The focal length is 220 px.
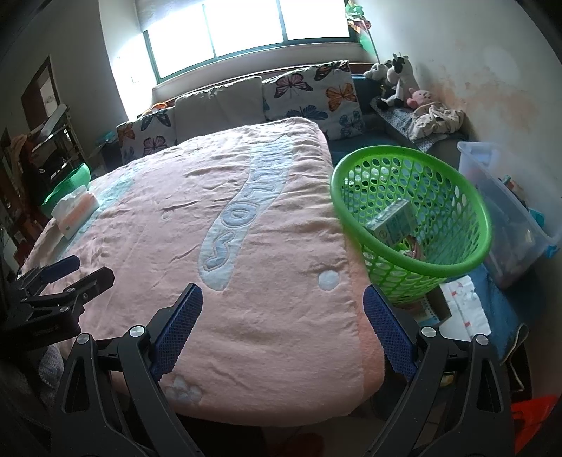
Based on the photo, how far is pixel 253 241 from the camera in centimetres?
26.7

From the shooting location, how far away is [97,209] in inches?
18.39

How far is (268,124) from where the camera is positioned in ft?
1.994

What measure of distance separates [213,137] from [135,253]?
0.443 m

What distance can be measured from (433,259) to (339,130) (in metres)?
0.997

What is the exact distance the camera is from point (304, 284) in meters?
0.212

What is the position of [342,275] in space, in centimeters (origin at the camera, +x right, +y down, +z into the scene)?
(6.0, 5.0, 20.9)

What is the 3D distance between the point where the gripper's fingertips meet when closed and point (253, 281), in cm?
10.3

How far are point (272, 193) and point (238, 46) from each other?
2.112 metres

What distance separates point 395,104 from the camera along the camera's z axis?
0.978 m

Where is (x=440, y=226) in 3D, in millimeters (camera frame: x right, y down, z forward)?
(318, 0, 351)

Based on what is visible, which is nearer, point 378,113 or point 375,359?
point 375,359

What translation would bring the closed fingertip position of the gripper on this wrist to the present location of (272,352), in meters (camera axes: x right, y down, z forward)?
(-0.010, 0.074, 0.037)

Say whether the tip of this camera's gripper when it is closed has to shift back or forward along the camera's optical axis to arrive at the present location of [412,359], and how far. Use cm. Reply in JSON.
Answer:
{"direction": "back", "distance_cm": 7.1}

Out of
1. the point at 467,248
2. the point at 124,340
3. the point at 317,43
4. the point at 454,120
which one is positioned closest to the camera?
the point at 124,340

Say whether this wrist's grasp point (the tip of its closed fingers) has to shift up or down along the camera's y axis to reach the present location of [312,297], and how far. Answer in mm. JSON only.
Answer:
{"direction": "down", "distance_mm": 32}

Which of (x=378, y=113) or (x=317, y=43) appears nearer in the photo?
(x=378, y=113)

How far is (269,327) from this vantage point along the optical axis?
0.185 metres

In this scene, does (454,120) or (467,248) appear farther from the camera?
(454,120)

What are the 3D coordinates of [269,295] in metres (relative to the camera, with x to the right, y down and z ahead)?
(-0.014, 0.069, 0.210)

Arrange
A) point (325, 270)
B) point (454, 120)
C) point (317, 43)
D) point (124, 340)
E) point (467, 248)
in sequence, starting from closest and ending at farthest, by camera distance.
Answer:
point (124, 340), point (325, 270), point (467, 248), point (454, 120), point (317, 43)

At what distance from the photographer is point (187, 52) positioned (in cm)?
150.2

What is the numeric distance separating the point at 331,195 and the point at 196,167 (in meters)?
0.342

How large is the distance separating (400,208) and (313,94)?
0.988m

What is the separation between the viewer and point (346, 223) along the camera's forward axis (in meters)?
0.243

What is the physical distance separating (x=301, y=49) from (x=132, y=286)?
2092mm

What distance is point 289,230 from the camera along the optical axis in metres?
0.270
